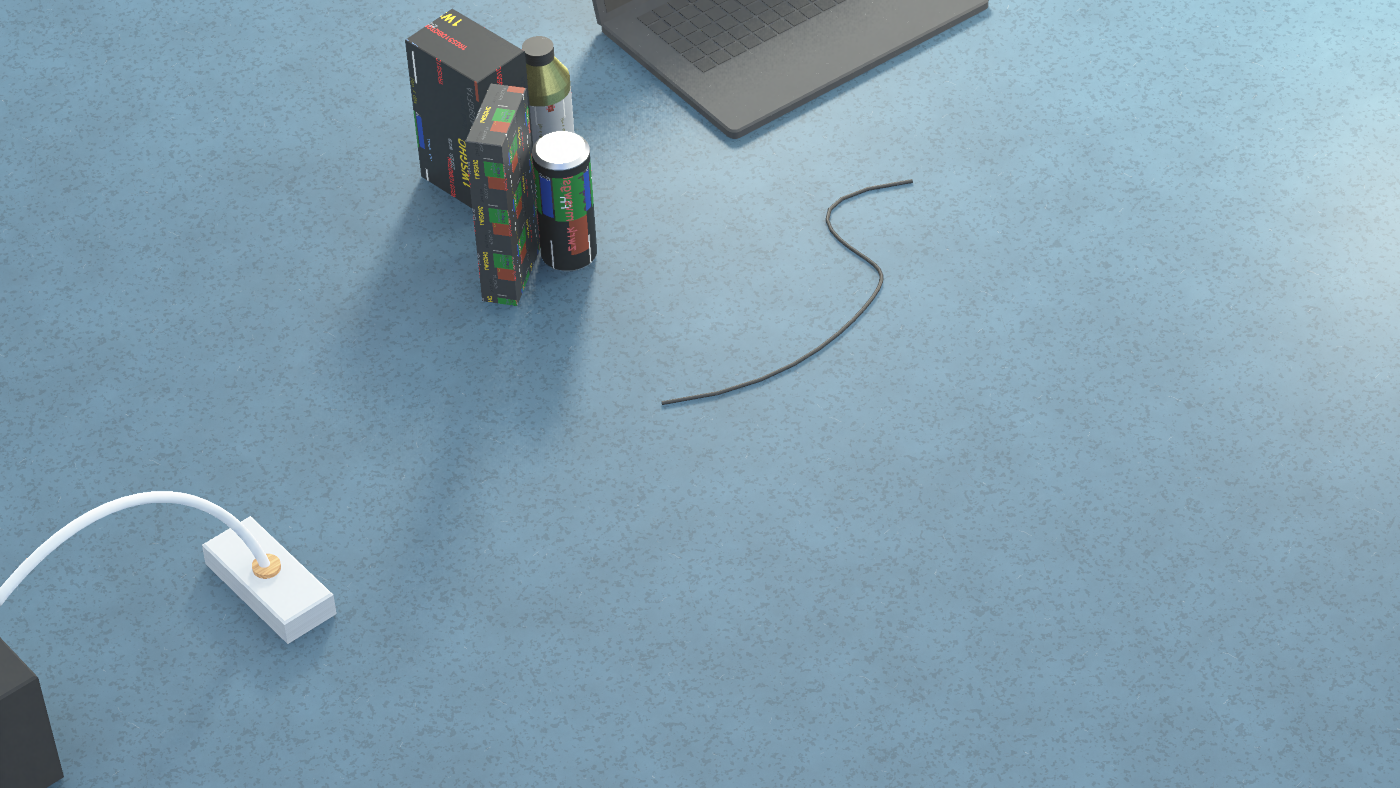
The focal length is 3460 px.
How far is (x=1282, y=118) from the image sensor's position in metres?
3.358

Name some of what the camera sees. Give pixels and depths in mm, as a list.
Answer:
- box (503, 194): 3108 mm

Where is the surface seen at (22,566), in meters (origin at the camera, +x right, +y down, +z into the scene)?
(-0.535, 0.136, 2.732)

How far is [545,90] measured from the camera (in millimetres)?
3281

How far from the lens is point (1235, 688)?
2.850 metres

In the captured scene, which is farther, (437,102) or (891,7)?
(891,7)

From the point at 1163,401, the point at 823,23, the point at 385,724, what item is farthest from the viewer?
the point at 823,23

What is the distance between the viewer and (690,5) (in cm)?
349.4

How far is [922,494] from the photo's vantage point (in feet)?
9.902

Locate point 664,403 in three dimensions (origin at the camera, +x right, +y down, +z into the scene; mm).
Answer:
(-32, 9, 3105)

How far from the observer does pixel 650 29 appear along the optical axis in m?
3.469

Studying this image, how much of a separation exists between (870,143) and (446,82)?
428 millimetres

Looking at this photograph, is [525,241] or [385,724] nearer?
[385,724]

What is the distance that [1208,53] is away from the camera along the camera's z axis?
343.1 cm

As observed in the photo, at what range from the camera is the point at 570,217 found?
3.184 meters

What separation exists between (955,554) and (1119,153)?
55.0 centimetres

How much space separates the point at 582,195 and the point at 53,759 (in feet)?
2.412

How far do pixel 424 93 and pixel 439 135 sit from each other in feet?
0.151
